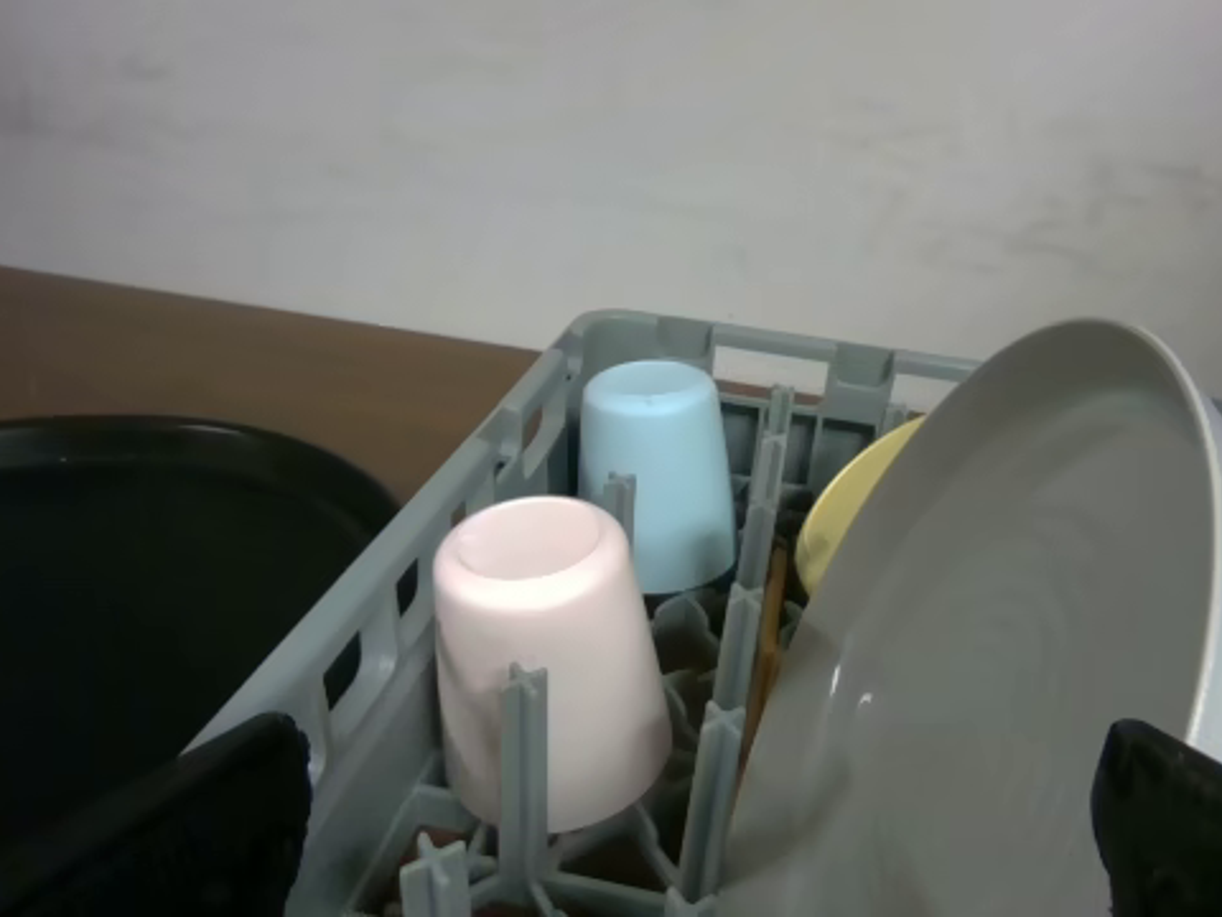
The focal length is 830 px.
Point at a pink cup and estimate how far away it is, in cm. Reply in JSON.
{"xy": [538, 599], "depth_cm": 22.8}
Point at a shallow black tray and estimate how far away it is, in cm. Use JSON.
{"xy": [120, 546], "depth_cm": 38.6}
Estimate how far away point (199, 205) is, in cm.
64.7
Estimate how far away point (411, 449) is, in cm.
49.8
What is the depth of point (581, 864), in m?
0.259
